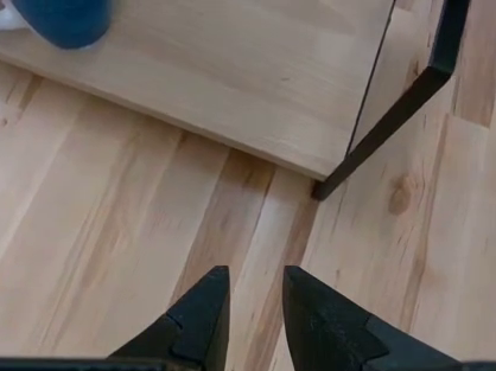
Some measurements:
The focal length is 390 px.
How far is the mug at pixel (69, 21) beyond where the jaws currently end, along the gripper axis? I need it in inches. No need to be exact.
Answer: Around 8 inches to go.
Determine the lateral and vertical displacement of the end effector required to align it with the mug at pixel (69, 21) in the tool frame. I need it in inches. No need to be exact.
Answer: The alignment correction needed for the mug at pixel (69, 21) in the end effector's frame is 5 inches left and 4 inches up.
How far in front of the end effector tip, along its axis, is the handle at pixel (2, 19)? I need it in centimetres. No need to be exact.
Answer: About 23 centimetres.
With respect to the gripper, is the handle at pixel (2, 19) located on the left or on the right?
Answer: Left, that's it.
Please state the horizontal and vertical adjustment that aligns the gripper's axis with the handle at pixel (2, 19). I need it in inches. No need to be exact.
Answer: Move the gripper 7 inches left and 4 inches up.
